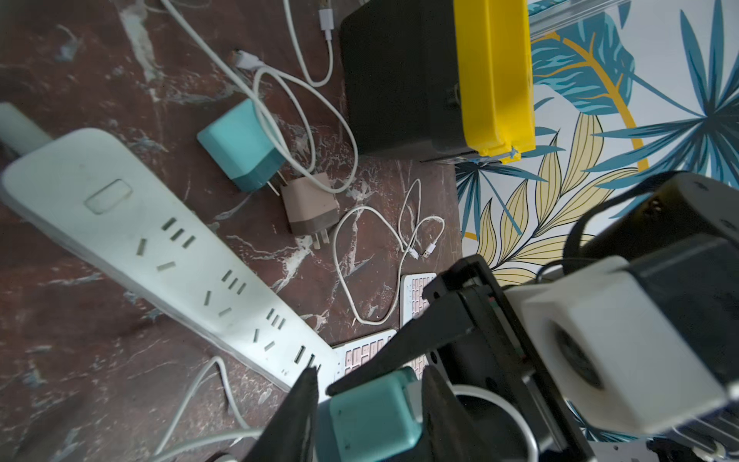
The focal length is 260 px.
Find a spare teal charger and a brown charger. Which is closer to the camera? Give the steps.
Spare teal charger: at (239, 148), depth ≈ 16.6 cm
Brown charger: at (307, 208), depth ≈ 21.2 cm
Comparison: 16.6 < 21.2
Answer: spare teal charger
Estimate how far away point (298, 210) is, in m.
0.21
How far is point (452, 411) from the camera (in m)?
0.07
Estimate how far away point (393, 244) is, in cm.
38.8
